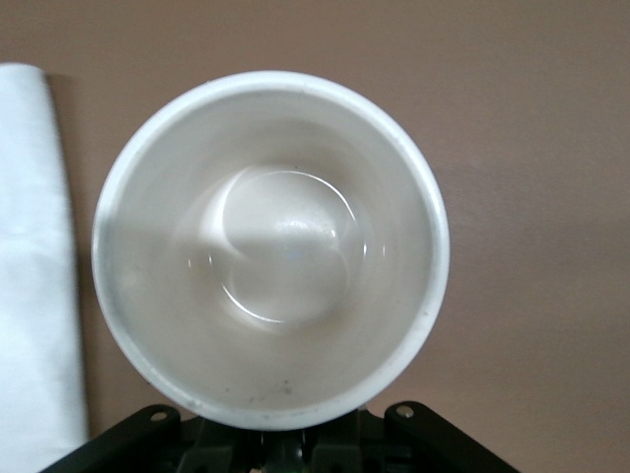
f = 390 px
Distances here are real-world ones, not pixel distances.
(1) How much is the distance from pixel column 355, row 378 to pixel column 461, row 166?
Solution: Approximately 169 millimetres
(2) How far is pixel column 86, row 31 away from pixel column 577, row 238?
Solution: Approximately 326 millimetres
(3) the depth at pixel column 577, row 238?
Solution: Approximately 230 millimetres
